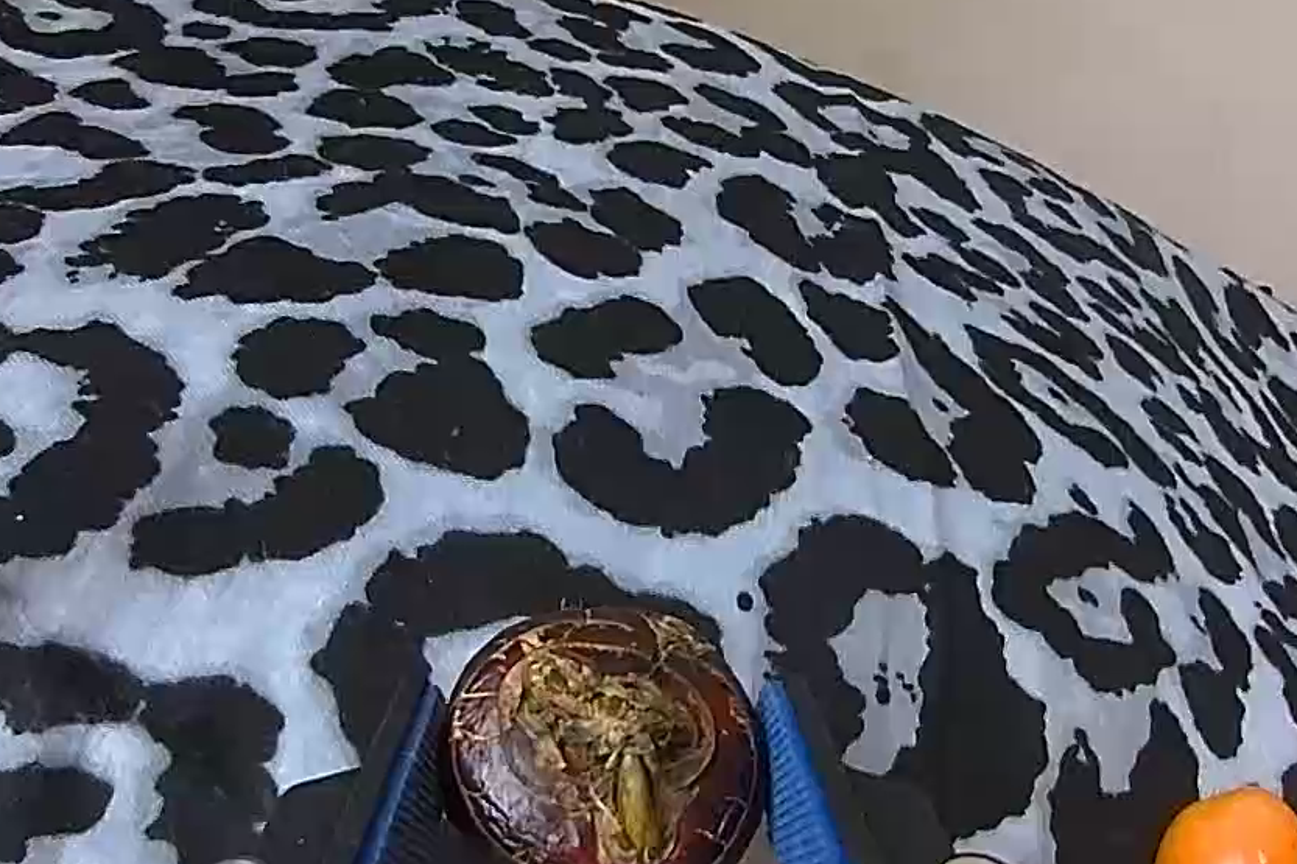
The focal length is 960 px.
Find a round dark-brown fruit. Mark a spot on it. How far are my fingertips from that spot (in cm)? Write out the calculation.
Where the fingertips would meet: pixel (598, 705), depth ≈ 13.1 cm
Round dark-brown fruit: pixel (598, 730), depth ≈ 10.7 cm
Ahead = object depth - fingertip depth = 10.7 - 13.1 = -2.4 cm
Right of the fingertips ≈ 0.0 cm
Down from the fingertips ≈ -0.3 cm
Total distance = sqrt(ahead^2 + right^2 + down^2) = sqrt((-2.4)^2 + 0.0^2 + (-0.3)^2) = 2.4 cm
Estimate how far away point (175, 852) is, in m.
0.12
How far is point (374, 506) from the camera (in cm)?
16.8
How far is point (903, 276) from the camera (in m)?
0.28
